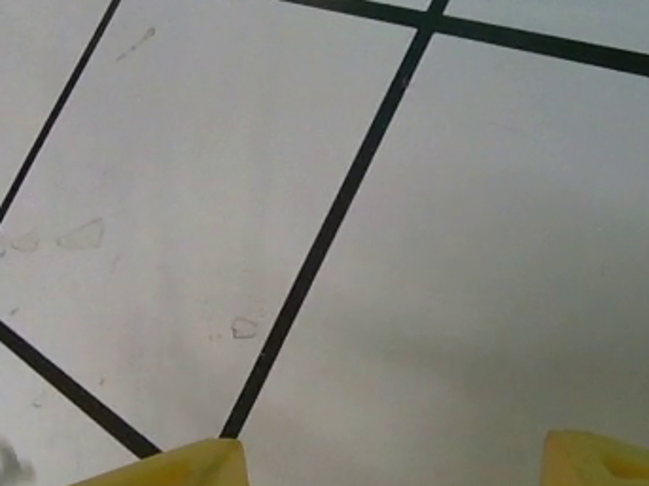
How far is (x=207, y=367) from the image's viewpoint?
14.9 centimetres

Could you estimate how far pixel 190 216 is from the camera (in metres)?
0.164

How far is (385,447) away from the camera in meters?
0.124

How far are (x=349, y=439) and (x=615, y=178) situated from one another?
6.2 cm

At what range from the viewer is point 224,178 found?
0.532 ft

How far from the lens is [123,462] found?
0.154 metres

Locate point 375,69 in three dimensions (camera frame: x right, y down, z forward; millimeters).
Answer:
(10, -35, 149)

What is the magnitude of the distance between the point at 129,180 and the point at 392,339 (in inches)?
3.23

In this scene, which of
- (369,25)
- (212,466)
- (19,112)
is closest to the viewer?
(212,466)

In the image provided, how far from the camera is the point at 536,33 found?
131mm

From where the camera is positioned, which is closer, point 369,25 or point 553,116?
point 553,116

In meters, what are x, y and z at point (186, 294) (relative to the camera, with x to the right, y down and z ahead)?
(-0.028, 0.010, 0.158)

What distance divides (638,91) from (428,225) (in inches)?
1.64

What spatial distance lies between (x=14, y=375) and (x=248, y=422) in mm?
70

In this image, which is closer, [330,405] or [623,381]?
[623,381]

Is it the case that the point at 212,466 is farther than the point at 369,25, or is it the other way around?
the point at 369,25

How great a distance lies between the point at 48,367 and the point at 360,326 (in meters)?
0.081

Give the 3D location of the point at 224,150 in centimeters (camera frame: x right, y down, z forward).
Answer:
(-2.2, -2.0, 16.5)

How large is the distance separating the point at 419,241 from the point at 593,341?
0.035 m

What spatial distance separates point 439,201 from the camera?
13.2 centimetres

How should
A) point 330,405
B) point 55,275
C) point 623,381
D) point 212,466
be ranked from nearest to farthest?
1. point 212,466
2. point 623,381
3. point 330,405
4. point 55,275

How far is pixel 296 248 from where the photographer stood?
0.146 metres

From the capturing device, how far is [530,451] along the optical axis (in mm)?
112
